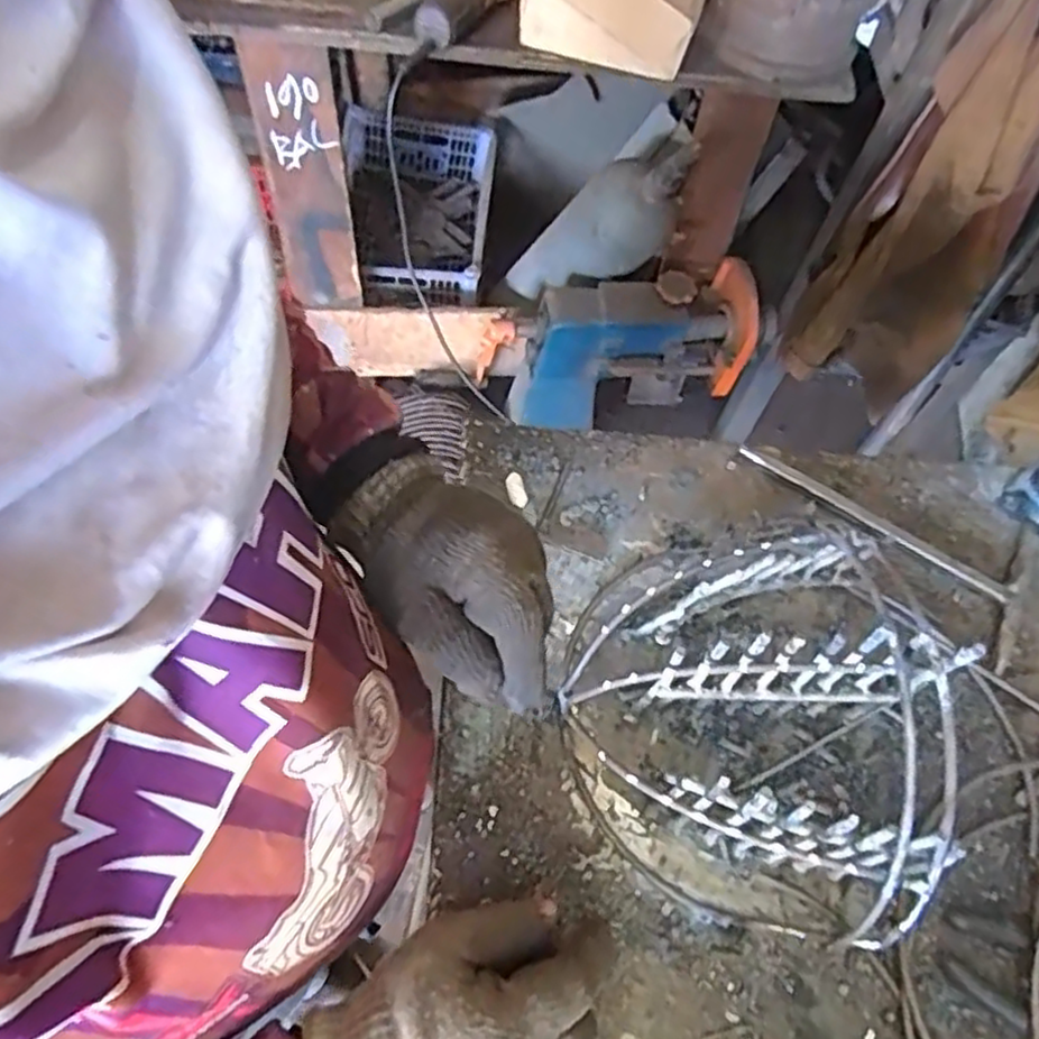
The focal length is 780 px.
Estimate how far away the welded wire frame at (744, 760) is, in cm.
44.6
